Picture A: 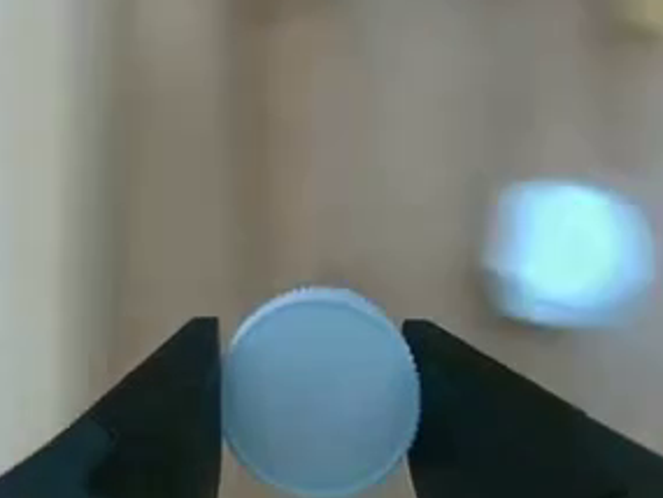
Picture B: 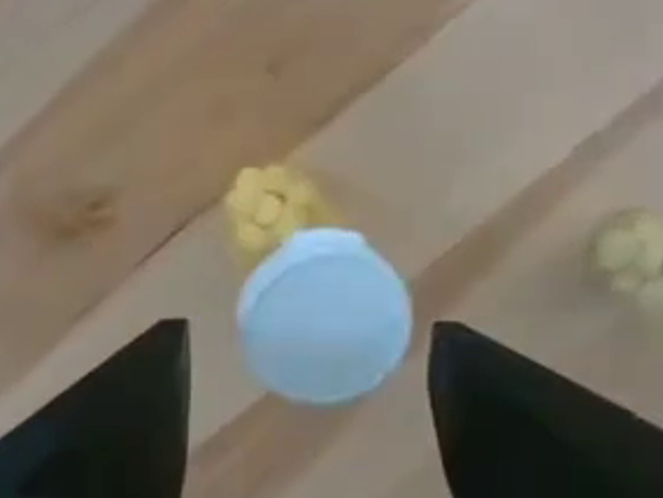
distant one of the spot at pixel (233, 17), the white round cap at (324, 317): The spot at pixel (233, 17).
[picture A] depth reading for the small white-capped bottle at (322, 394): 9.7 cm.
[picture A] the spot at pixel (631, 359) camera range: 32.2 cm.
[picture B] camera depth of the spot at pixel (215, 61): 15.4 cm.
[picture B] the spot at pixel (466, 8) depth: 16.3 cm.
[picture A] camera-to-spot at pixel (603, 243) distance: 24.9 cm.
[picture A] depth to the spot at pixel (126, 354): 37.3 cm.
